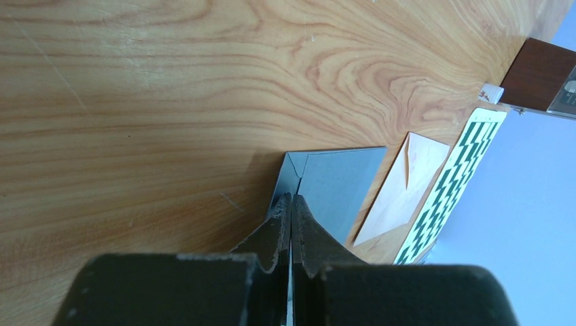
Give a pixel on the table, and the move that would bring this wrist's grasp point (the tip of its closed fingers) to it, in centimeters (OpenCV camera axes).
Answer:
[135,102], offset (-4.0, -3.4, -7.2)

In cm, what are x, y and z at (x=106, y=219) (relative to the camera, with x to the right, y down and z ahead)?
(-5.6, 1.6, 8.7)

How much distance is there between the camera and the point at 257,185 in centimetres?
13.0

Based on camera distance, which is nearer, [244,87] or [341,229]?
[244,87]

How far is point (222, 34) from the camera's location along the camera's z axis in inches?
3.38

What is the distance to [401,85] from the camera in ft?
0.617

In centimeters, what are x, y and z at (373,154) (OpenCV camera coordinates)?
(5.6, -0.8, 20.4)

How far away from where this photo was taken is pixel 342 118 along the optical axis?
15.5 centimetres

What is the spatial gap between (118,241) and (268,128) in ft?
0.214

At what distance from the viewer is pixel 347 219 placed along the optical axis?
22.8 centimetres

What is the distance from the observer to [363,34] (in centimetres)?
13.4

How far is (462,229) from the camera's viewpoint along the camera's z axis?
79.6cm

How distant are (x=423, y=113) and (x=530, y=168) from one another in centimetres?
63.2

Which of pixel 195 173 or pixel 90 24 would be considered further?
pixel 195 173

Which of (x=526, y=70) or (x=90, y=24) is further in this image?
(x=526, y=70)

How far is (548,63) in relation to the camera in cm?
39.4

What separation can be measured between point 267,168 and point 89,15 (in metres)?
0.082

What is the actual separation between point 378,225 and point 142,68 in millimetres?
264
